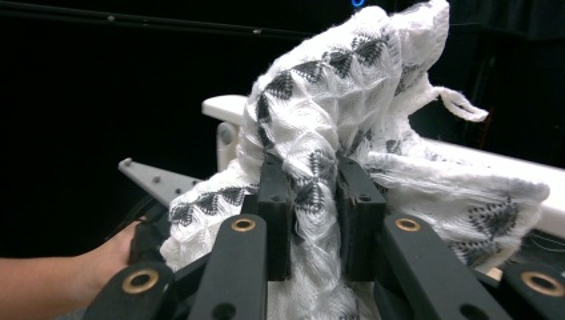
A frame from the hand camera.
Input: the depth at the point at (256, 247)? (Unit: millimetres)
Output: Maybe 62 mm.
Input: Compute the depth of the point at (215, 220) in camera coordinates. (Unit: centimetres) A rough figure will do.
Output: 10 cm.
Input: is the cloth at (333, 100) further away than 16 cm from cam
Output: nope
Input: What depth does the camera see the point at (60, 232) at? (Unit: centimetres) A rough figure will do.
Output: It's 107 cm away.
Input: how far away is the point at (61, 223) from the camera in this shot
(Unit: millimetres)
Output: That's 1064 mm.
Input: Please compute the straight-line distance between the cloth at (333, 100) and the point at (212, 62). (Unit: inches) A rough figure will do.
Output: Approximately 48 in.
